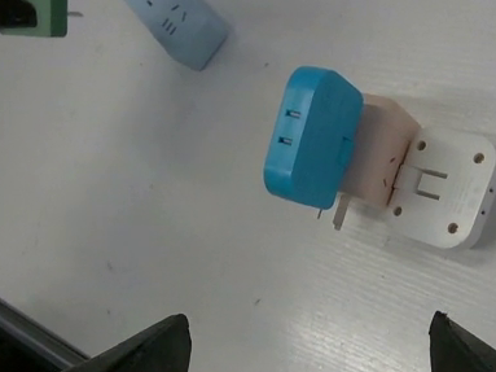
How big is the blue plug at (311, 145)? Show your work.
Physical size ≈ 6.3 cm
Opposite edges: (296, 201), (332, 70)
Size in pixels = √((332 − 296)² + (201 − 70)²) = 136 px
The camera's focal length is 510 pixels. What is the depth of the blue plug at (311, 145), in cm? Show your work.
Depth = focal length × physical size / size in pixels = 510 × 6.3 / 136 = 23.6 cm
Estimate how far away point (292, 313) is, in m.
0.360
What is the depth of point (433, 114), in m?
0.321
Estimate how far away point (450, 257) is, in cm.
31.0
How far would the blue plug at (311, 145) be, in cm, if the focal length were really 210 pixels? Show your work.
Depth = focal length × physical size / size in pixels = 210 × 6.3 / 136 = 9.7 cm
